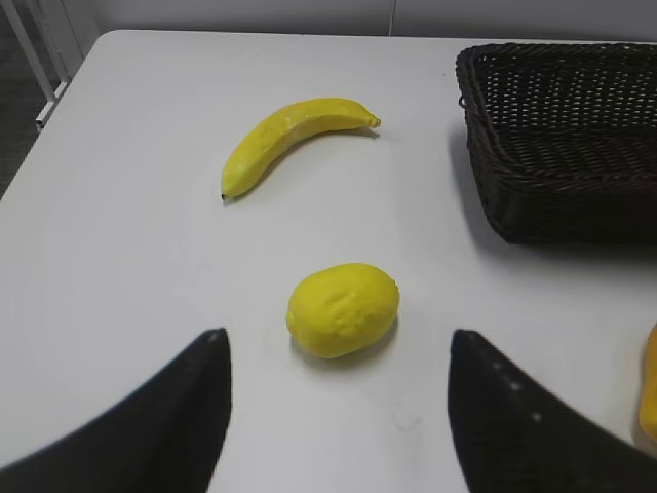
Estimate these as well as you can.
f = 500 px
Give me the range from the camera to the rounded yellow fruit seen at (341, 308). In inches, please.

13.2 inches

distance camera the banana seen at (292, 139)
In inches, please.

19.6 inches

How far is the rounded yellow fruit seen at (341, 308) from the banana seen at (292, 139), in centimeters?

22.1 centimeters

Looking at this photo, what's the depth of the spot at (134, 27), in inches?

26.9 inches

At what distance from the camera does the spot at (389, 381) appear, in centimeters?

35.9 centimeters

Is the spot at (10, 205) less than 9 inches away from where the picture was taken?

No

